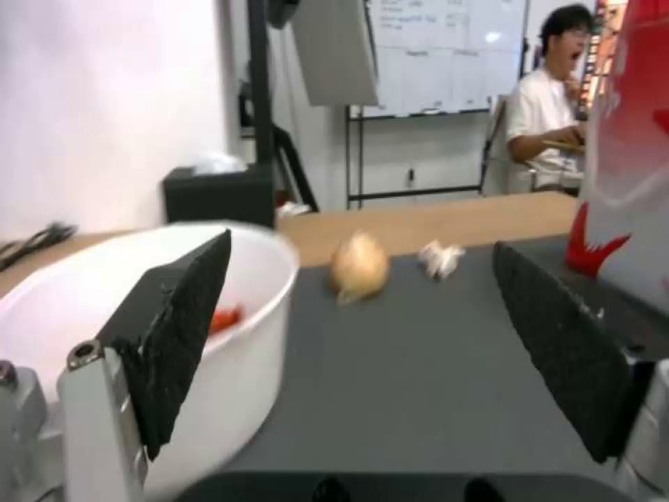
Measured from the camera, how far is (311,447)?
0.26 meters

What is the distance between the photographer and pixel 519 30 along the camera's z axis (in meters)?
3.07

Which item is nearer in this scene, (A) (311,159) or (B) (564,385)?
(B) (564,385)

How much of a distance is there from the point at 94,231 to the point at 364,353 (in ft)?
2.15

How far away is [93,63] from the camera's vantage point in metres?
0.66

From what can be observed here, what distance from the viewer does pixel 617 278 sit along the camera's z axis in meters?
0.43

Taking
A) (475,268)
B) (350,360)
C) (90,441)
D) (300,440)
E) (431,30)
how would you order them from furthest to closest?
1. (431,30)
2. (475,268)
3. (350,360)
4. (300,440)
5. (90,441)

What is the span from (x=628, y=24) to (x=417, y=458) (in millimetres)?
398

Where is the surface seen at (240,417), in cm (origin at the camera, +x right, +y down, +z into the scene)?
(-6.7, 9.0, 24.7)

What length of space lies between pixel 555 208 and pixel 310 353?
0.70m

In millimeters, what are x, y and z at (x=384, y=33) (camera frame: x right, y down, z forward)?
(430, -1375, 2823)

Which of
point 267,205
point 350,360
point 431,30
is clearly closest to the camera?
point 350,360

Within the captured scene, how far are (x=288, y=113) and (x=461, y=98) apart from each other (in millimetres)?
1589

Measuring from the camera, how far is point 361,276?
43.6 cm

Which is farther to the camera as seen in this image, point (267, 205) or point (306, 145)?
point (306, 145)

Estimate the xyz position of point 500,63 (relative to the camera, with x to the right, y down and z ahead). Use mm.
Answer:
(1563, -1316, 3131)

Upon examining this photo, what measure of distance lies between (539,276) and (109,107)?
0.81 m

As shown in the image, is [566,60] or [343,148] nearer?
[566,60]

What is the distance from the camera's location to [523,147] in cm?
190.8

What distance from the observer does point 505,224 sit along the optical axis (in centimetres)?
69.9

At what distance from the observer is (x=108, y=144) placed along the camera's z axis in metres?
0.69

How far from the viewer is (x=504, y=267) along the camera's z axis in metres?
0.11

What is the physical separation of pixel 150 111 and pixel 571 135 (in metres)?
1.83
